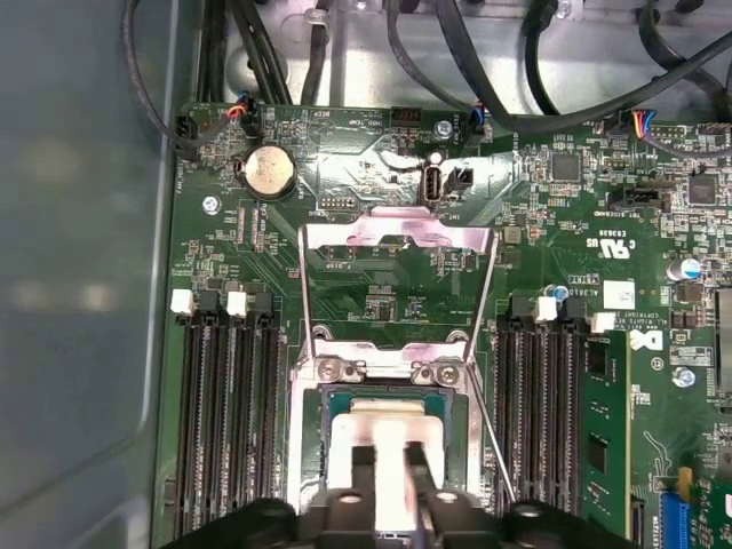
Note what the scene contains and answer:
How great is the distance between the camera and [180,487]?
176 millimetres

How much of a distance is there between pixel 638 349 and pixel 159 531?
0.20 meters

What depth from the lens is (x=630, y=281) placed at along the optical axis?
7.33 inches

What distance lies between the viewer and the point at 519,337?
180mm

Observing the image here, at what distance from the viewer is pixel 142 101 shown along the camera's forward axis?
0.15 m

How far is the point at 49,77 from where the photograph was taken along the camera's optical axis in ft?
0.38

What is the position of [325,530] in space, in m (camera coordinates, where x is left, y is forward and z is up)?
(0.008, 0.094, -0.052)

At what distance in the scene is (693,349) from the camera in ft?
0.60

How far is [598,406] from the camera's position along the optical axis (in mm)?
165

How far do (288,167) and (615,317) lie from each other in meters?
0.15

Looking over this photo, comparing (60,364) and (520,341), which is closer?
(60,364)

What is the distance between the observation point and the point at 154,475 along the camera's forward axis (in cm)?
17.8

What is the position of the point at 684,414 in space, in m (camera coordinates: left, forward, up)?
(-0.130, 0.182, -0.055)

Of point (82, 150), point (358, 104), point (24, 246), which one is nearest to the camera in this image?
point (24, 246)

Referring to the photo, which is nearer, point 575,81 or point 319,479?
point 319,479

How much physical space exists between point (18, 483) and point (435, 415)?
13.0 cm

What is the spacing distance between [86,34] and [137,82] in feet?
0.07
